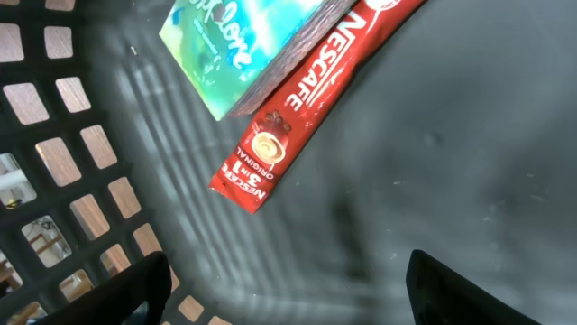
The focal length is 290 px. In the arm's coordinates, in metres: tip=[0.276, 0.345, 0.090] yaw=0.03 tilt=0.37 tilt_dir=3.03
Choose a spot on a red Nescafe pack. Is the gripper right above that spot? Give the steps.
Red Nescafe pack: at (287, 120)
Going straight down, the gripper lands at: (334, 178)
Offset right in the image ≈ -0.023 m
Offset up in the image ≈ 0.033 m
Image right, in the arm's axes = (cos(yaw), sin(yaw)) = (cos(0.03), sin(0.03)) = (1.000, 0.030)
Image up, in the arm's axes = (-sin(yaw), cos(yaw)) = (-0.030, 1.000)
Move = offset right × image right + offset up × image up = -0.023 × (1.000, 0.030) + 0.033 × (-0.030, 1.000) = (-0.024, 0.032) m
Goal = tip + move = (0.276, 0.345) + (-0.024, 0.032) = (0.252, 0.377) m
Distance to move = √((-0.024)² + 0.032²) = 0.040 m
Lined up (within 0.02 m)? 0.040 ≥ 0.02, so no
